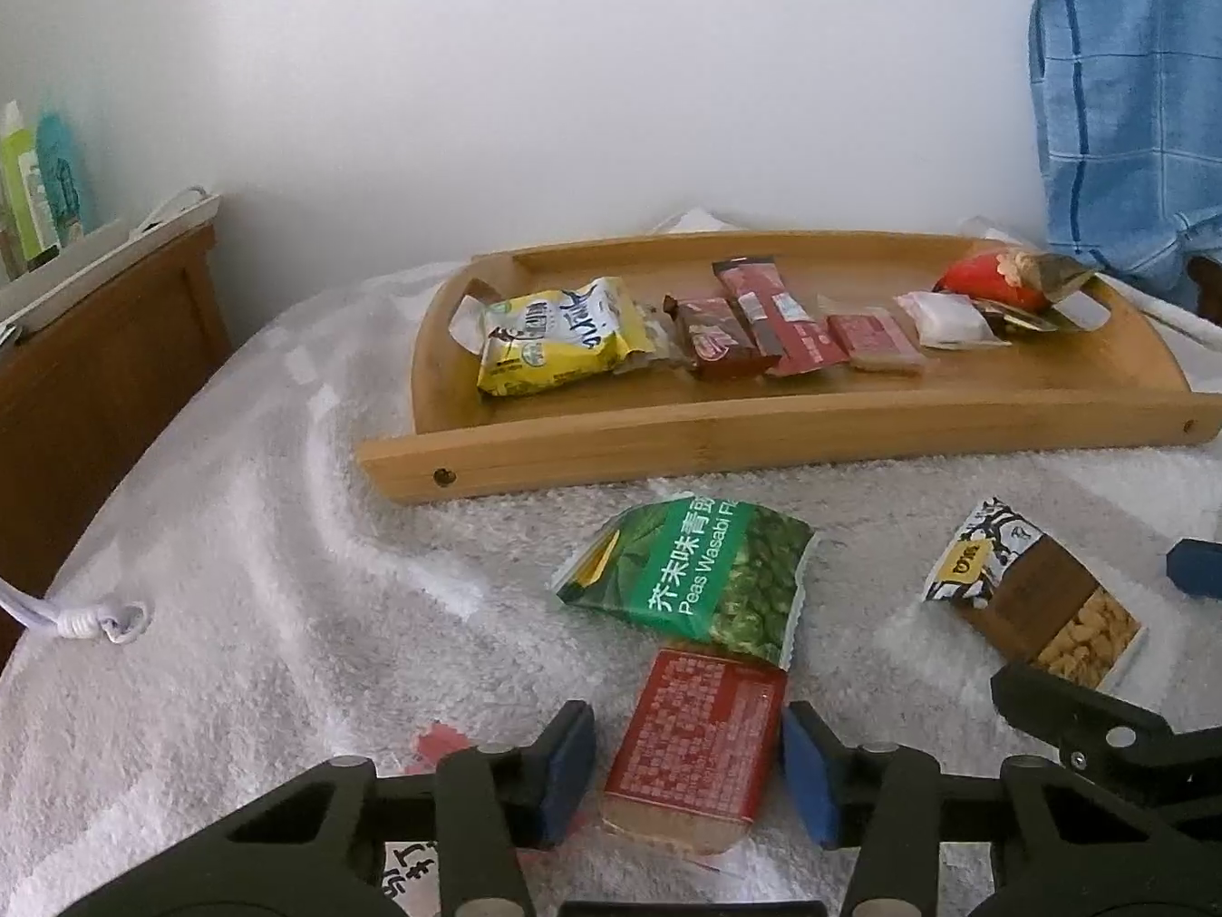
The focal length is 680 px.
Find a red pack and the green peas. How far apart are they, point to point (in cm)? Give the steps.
Red pack: at (697, 746), depth ≈ 15.5 cm
Green peas: at (697, 574), depth ≈ 18.2 cm
Difference in the image plane ≈ 4.0 cm
Depth difference = 18.2 − 15.5 = 2.7 cm
Total distance = √(difference in the image plane² + depth difference²) = √(4.0² + 2.7²) = 4.8 cm
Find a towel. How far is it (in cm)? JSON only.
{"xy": [244, 565], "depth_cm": 22.1}
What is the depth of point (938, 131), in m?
0.534
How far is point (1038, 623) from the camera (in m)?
0.173
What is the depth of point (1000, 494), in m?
0.230
